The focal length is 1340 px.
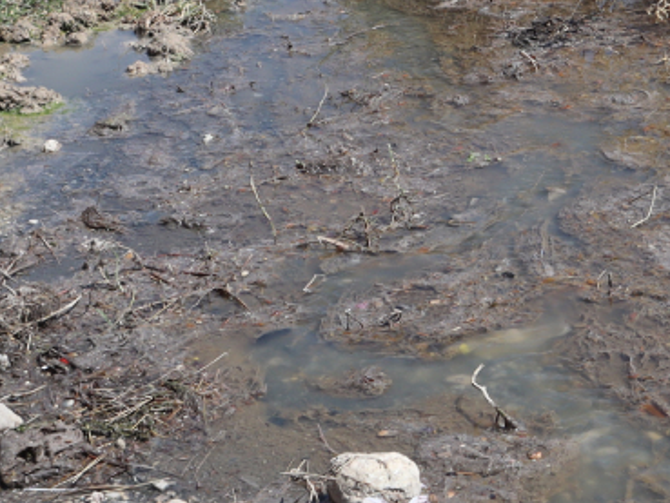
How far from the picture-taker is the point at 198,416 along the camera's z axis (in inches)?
152

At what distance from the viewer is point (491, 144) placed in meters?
5.36

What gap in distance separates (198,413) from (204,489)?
346mm

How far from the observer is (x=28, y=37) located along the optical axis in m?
6.58

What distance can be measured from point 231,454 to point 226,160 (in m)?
1.90

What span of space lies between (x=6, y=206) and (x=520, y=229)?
1.85 m

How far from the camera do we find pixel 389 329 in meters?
4.18

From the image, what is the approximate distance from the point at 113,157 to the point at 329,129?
0.83 metres

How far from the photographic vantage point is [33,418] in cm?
387

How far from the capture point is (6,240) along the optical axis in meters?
4.88

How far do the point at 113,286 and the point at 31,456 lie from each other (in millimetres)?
903

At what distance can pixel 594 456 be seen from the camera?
11.6ft

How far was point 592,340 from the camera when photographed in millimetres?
3994

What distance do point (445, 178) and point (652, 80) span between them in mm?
1358

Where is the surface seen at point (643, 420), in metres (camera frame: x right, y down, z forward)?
(0.85, 0.47, 3.63)

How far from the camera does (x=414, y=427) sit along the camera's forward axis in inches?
147

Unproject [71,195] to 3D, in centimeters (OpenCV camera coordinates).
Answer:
(-93, -21, 521)

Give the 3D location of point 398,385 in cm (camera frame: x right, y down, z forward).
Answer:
(19, 39, 392)
